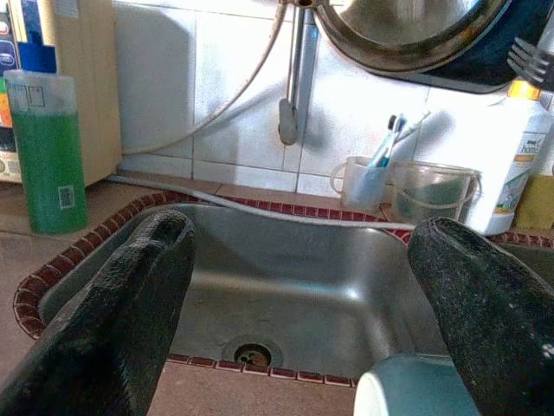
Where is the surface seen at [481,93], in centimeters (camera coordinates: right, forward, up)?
(31.3, 54.2, 17.4)

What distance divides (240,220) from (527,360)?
0.503 m

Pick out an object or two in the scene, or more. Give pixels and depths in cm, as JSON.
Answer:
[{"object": "blue cup", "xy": [415, 391], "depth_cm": 15.7}]

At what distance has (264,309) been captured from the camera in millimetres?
559

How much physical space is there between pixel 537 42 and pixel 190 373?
59.1 cm

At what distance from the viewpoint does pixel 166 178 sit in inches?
24.08

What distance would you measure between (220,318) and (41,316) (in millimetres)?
282

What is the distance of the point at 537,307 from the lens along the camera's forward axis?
0.062 m

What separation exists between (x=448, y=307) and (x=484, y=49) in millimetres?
521

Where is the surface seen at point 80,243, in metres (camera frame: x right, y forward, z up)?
(-0.220, 0.383, -0.041)

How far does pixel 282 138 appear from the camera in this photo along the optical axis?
524 millimetres

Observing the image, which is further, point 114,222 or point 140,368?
point 114,222

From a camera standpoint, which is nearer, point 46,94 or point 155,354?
point 155,354

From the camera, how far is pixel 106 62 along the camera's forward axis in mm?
500

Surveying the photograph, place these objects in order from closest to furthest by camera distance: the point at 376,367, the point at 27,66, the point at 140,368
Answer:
the point at 140,368 < the point at 376,367 < the point at 27,66

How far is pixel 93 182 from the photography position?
0.489m

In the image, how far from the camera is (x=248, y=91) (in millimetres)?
567

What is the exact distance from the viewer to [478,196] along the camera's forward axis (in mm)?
525
